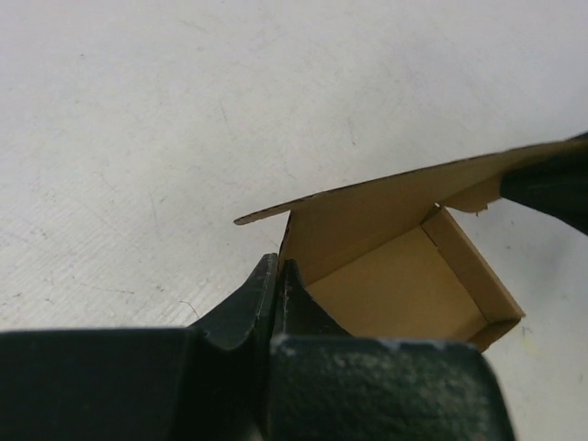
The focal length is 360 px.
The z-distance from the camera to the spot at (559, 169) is 15.5cm.
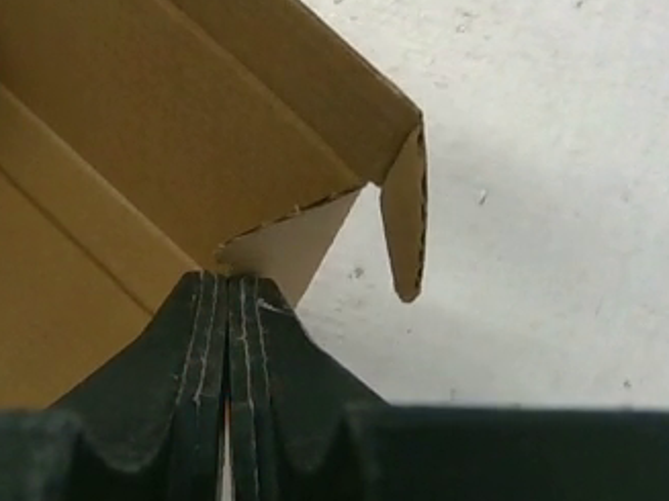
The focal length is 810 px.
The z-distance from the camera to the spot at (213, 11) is 13.0cm.
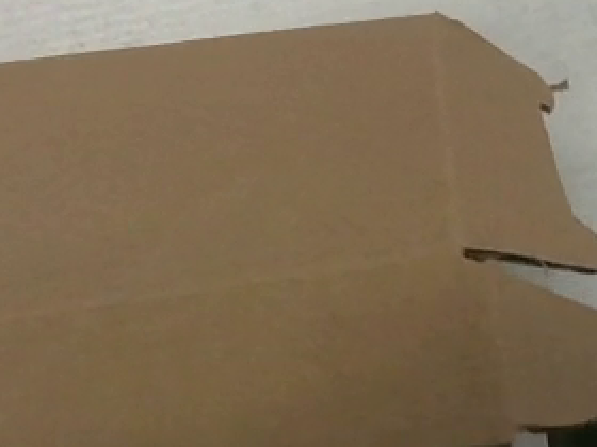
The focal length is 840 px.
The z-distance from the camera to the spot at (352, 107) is 14.1cm.
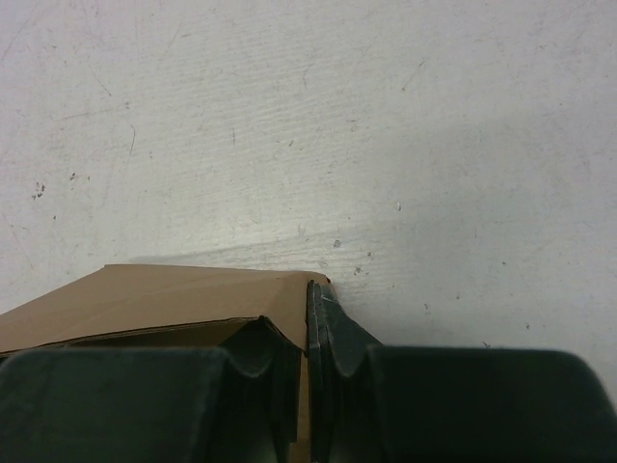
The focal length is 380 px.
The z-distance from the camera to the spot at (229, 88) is 23.3cm.
